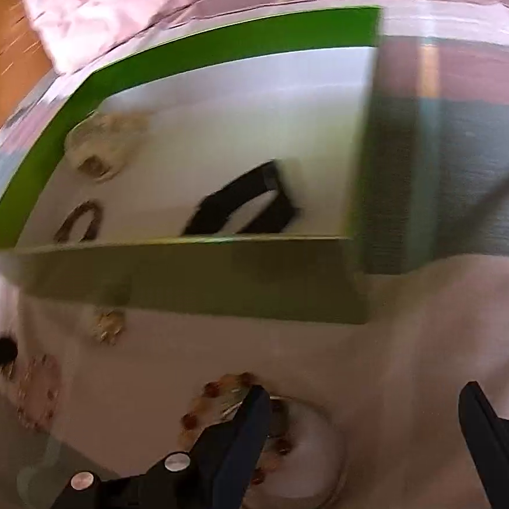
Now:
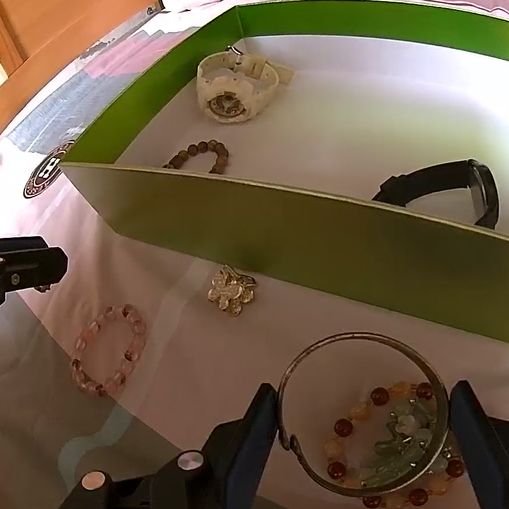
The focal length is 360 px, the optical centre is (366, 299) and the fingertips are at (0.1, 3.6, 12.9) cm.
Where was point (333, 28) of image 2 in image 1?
[182, 65]
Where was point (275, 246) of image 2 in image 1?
[130, 284]
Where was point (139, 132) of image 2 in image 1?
[31, 210]
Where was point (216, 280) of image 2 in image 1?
[94, 320]
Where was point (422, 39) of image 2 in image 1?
[264, 51]
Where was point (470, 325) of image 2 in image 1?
[280, 313]
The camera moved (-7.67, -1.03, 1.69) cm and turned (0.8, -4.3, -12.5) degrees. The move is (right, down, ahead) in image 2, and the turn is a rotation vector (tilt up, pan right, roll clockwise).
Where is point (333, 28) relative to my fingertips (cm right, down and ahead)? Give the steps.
In image 1: (182, 65)
Lens distortion: too large to triangulate
Depth ≈ 22.3 cm
Right of the camera ≈ -2.6 cm
Down from the camera ≈ -21.3 cm
Offset = (right, down, depth) - fingertips = (-2.6, -21.3, 22.3) - (0.1, 3.6, 12.9) = (-2.7, -24.9, 9.4) cm
Would closing now pinch that exact spot? no
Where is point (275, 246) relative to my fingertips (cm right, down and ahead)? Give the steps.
In image 1: (130, 284)
Lens distortion: too large to triangulate
Depth ≈ 14.6 cm
Right of the camera = (x - centre x) × depth / focal length = (275 - 366) × 14.6 / 360 = -3.7 cm
Down from the camera = (y - centre y) × depth / focal length = (246 - 299) × 14.6 / 360 = -2.1 cm
Offset = (right, down, depth) - fingertips = (-3.7, -2.1, 14.6) - (0.1, 3.6, 12.9) = (-3.8, -5.7, 1.7) cm
Would closing now pinch that exact spot? no
